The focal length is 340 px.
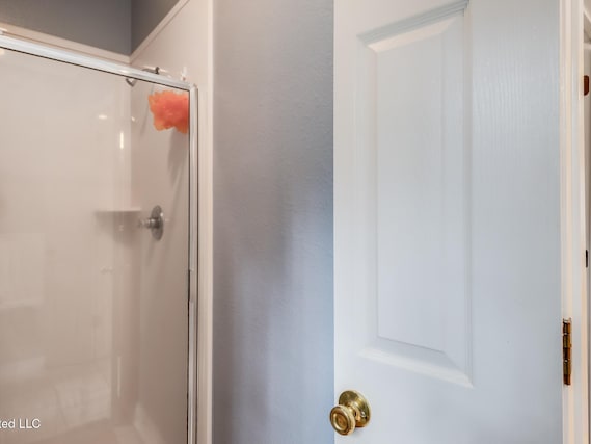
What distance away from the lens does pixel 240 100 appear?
42.9 inches

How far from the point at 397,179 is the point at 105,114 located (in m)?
1.32

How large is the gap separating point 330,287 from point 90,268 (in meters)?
1.13

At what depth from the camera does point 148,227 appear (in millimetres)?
1461

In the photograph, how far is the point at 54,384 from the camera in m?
1.40

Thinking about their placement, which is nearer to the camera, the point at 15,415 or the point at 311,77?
the point at 311,77

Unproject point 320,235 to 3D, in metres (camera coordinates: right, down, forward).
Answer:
(0.06, 0.03, 0.84)

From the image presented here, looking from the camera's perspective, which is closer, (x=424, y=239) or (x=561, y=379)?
(x=561, y=379)

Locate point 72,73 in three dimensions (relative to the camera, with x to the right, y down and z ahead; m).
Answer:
(-0.81, -0.54, 1.21)

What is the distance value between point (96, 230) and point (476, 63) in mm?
1473

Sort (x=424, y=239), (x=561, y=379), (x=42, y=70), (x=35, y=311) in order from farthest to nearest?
(x=35, y=311) > (x=42, y=70) > (x=424, y=239) > (x=561, y=379)

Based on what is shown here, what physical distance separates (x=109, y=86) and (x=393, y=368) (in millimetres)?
1343

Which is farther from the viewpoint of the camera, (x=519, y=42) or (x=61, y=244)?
(x=61, y=244)

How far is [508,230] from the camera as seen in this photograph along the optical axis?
47cm

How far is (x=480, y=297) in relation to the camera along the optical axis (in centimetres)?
49

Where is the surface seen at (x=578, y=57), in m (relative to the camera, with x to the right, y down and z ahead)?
(0.37, -0.21, 0.46)

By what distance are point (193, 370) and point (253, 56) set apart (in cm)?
112

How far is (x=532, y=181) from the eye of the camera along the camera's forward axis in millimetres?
452

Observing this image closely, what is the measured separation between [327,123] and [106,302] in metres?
1.26

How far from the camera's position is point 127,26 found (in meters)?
2.02

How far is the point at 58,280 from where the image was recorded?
138 cm

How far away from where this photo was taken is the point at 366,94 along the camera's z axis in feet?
2.03

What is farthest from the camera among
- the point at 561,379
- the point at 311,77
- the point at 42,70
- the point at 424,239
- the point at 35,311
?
the point at 35,311
